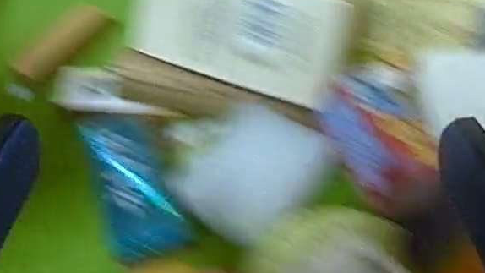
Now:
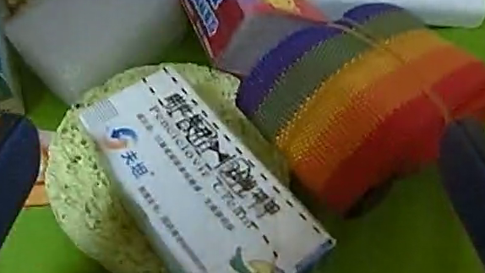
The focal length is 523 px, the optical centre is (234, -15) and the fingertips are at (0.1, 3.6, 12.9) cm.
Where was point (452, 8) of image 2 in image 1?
out of view
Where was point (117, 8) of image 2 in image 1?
[280, 162]
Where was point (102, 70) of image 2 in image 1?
[273, 218]
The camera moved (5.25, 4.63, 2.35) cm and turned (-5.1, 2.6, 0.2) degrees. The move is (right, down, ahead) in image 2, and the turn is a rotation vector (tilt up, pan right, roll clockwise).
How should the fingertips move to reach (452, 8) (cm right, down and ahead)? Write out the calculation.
In image 1: out of view, so can't triangulate
Depth by eye ≈ 20.5 cm
Right of the camera ≈ 9.1 cm
Down from the camera ≈ 1.0 cm
From the fingertips = (right, down, depth) - fingertips = (9.1, 1.0, 20.5) - (0.1, 3.6, 12.9) = (9.0, -2.6, 7.6) cm
Would closing now pinch that exact spot? no
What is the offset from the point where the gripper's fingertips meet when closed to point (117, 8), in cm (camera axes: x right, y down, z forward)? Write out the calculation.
In image 1: (280, 162)
Lens distortion: small
Without the rotation = (280, 162) rotated by (5.1, -2.6, -0.2) degrees = (256, 111)
Disparity in x = 256 - 117 = 139 px
Pixels from centre = 256 - 234 = 22 px
Depth = (focal length · move right - pixels from centre · move ahead) / disparity = (523 · 5.25 - 22 · 2.35) / 139 = (2745.75 - 51.7) / 139 = 2694.05 / 139 = 19.4 cm
Right of the camera = (x - centre x) · depth / focal length = (117 - 234) · 19.4 / 523 = -4.3 cm
Down from the camera = (y - centre y) · depth / focal length = (8 - (-15)) · 19.4 / 523 = 0.9 cm
From the fingertips = (right, down, depth) - fingertips = (-4.3, 0.9, 19.4) - (0.1, 3.6, 12.9) = (-4.4, -2.7, 6.5) cm
Would closing now pinch that exact spot? no
